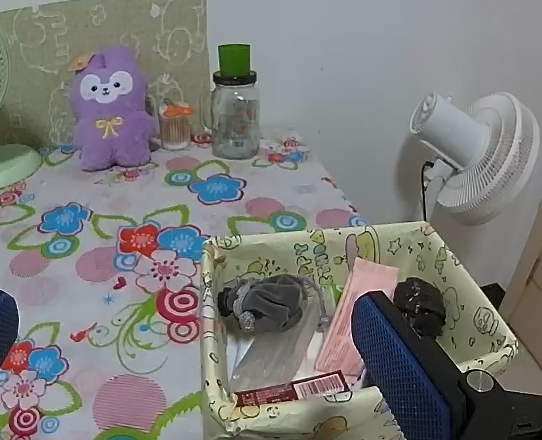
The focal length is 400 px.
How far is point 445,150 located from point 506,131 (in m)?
0.136

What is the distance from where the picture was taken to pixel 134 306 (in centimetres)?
37.0

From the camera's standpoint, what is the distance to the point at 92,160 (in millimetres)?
607

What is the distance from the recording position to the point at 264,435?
0.184 m

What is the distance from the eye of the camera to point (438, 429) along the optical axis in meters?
0.071

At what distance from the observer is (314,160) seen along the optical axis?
67.9 centimetres

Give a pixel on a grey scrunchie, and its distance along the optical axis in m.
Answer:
[269,298], 0.275 m

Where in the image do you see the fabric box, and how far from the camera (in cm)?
(476, 320), 25.6 cm

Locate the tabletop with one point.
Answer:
(82, 385)

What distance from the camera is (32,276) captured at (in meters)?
0.387

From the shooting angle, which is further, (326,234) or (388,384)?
(326,234)

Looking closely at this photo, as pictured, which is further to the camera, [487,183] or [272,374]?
[487,183]

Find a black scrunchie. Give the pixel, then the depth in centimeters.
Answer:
(421, 305), 27.8 centimeters

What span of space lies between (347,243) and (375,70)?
59.9 centimetres

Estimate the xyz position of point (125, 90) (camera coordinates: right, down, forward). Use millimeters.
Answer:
(-236, -215, 611)

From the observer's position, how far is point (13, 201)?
1.695ft

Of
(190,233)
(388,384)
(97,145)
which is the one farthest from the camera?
(97,145)

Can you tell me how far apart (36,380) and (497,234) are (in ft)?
4.252

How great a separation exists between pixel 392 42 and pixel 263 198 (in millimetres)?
488

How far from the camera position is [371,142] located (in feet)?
2.904

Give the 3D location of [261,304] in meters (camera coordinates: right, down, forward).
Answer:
(-0.005, 0.057, 0.272)

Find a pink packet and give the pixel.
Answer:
(342,336)
